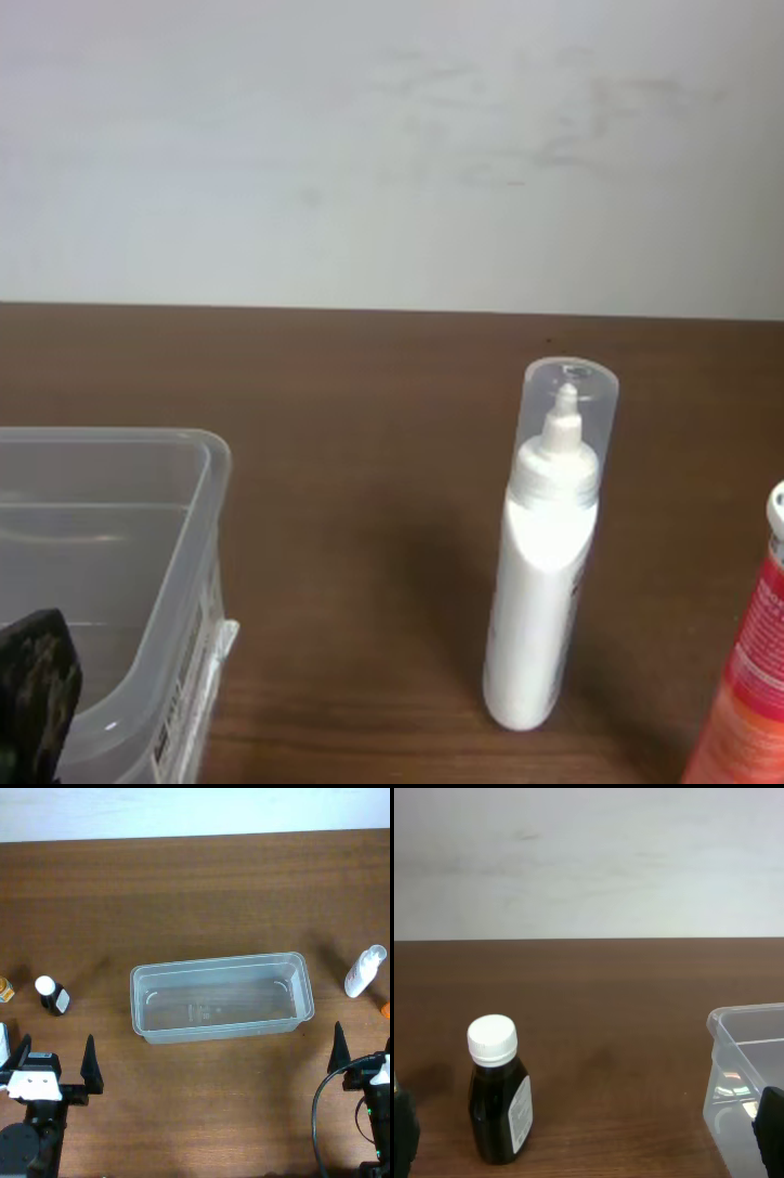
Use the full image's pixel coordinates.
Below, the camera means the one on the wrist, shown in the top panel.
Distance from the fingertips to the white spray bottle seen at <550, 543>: 13.9 cm.
